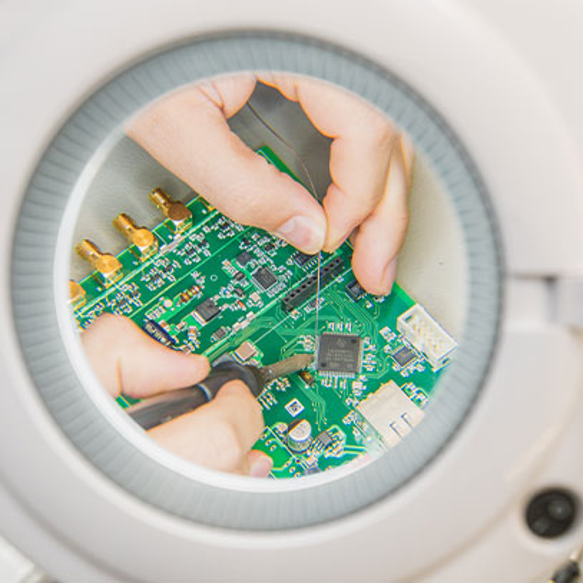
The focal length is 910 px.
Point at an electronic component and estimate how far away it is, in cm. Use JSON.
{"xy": [426, 335], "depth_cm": 27.3}
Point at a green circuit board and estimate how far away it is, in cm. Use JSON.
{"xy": [281, 323], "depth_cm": 27.6}
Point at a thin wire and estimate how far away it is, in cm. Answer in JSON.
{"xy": [312, 194], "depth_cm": 29.4}
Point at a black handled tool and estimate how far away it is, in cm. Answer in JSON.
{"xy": [211, 387], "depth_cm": 26.6}
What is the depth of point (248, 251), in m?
0.281
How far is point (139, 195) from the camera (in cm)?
29.2
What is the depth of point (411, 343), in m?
0.274
